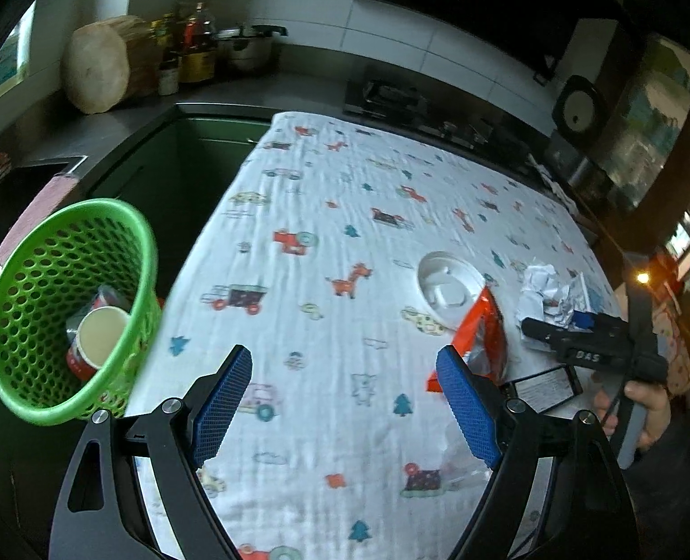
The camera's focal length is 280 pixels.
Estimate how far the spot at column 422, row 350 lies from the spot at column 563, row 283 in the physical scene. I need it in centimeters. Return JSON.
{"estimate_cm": 32.8}
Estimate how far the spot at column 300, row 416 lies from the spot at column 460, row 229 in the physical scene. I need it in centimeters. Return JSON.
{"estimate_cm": 31.8}
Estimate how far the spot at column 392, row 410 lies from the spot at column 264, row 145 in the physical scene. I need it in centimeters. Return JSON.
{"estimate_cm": 40.8}
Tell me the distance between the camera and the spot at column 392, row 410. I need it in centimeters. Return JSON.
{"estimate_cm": 19.5}
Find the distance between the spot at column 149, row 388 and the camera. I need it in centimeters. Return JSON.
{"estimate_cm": 15.7}
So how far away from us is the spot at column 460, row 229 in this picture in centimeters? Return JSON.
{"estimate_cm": 36.4}
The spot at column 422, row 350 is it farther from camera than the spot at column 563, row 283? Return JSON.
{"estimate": false}
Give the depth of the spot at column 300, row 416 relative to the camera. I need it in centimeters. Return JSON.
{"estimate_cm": 17.9}
